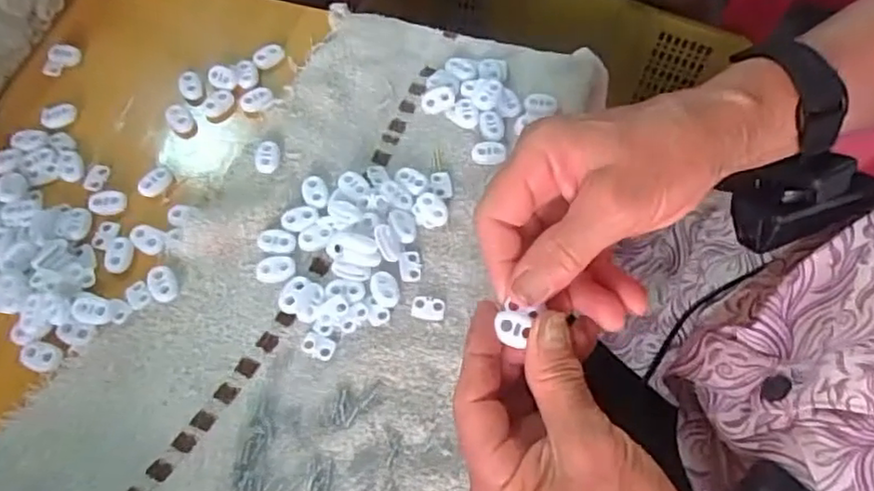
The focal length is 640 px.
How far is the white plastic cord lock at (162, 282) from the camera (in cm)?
36.5
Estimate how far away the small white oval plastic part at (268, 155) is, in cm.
40.8
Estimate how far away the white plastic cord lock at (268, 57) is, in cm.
44.9
